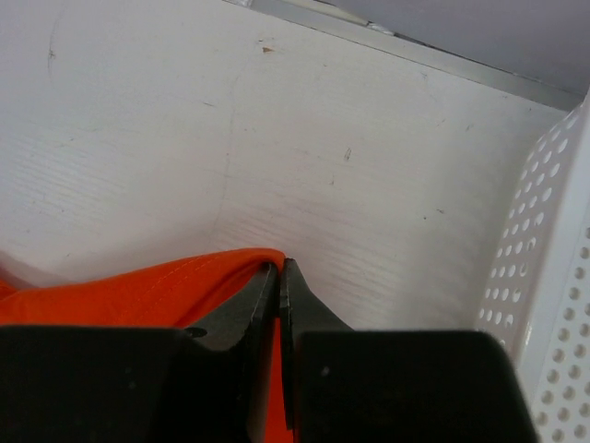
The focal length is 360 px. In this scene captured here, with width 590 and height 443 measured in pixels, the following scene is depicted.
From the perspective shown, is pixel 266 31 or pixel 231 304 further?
pixel 266 31

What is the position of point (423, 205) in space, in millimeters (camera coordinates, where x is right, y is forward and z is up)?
(75, 210, 13)

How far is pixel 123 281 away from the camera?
0.19 m

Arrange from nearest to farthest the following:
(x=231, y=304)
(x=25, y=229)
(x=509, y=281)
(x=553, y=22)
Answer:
(x=231, y=304), (x=509, y=281), (x=553, y=22), (x=25, y=229)

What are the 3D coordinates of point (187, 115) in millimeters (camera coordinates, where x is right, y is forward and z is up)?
(-65, 216, 67)

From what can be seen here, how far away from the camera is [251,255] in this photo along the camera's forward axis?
174mm

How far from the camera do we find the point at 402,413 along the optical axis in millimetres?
30

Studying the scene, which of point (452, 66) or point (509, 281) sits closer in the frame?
point (509, 281)

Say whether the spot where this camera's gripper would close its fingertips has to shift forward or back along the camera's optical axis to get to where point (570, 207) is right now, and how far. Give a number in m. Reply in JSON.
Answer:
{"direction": "back", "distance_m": 0.026}

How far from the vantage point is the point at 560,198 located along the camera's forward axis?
0.411 feet

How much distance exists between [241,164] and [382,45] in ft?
0.38

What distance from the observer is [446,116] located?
0.698 feet

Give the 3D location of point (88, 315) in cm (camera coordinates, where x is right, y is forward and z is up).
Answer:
(-10.9, 19.0, -4.7)

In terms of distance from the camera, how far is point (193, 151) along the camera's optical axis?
0.21 m

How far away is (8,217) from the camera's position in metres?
0.21

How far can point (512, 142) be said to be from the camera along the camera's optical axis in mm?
211

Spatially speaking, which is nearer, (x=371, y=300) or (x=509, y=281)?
(x=509, y=281)

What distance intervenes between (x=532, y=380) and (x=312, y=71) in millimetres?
188

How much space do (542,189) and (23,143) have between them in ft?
0.93

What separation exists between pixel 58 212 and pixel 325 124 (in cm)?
16.8

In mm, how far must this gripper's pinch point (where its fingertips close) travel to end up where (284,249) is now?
61

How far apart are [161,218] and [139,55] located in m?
0.10

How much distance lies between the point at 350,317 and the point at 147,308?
4.34 inches

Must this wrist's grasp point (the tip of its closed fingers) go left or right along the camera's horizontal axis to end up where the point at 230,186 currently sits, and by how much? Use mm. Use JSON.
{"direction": "left", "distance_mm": 32}

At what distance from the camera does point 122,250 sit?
0.21 m

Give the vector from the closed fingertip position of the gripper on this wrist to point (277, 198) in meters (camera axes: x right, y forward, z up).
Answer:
(-0.004, 0.062, 0.033)

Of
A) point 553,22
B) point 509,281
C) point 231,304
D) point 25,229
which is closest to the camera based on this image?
point 231,304
